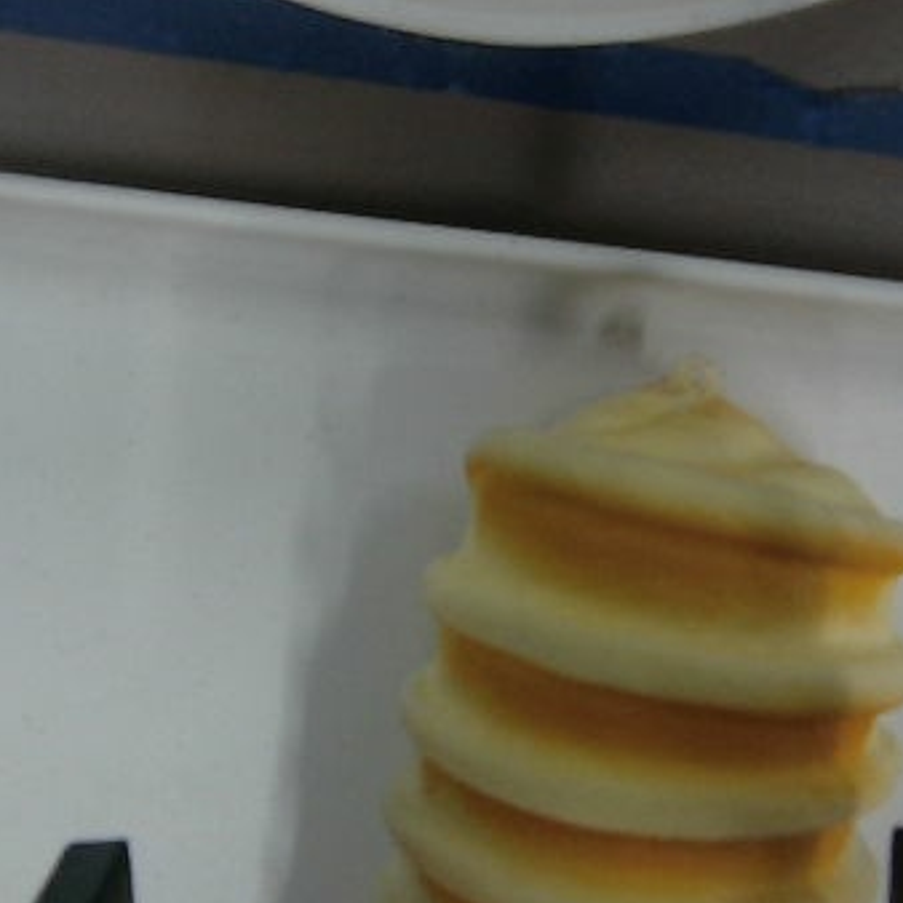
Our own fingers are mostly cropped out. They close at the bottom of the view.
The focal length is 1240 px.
Operator: Does pointing the jaws straight at the bread near (658, 733) require an upward or a downward shift in the gripper camera image?
Robot: It has to go up to point at the bread near (658, 733).
Operator: Which way is the bread near (658, 733), left or right of the gripper jaws?
Robot: Right!
